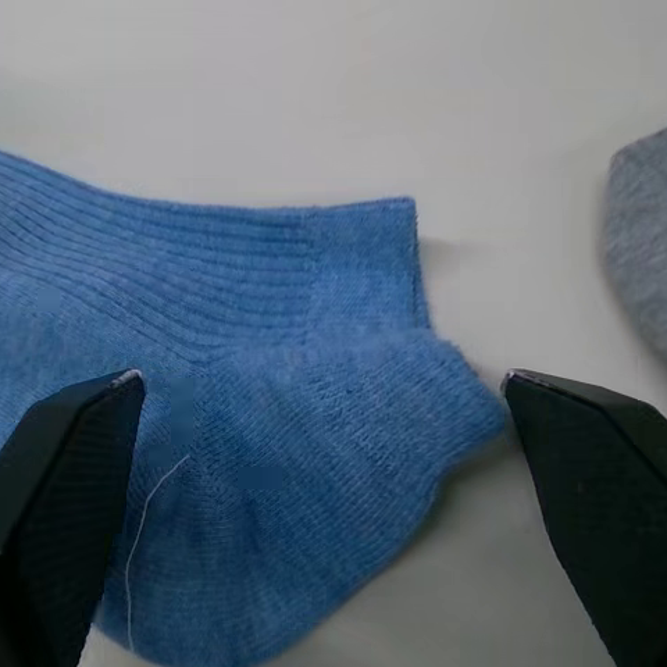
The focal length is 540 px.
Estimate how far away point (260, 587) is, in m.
0.09
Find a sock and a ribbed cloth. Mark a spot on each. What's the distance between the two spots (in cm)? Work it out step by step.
Sock: pixel (666, 198), depth ≈ 10.5 cm
Ribbed cloth: pixel (311, 413), depth ≈ 9.0 cm
Difference in the image plane ≈ 8.1 cm
Depth difference = 10.5 - 9.0 = 1.5 cm
Total distance = sqrt(difference in the image plane^2 + depth difference^2) = sqrt(8.1^2 + 1.5^2) = 8.2 cm
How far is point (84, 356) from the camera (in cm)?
11.3
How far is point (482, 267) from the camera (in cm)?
11.2
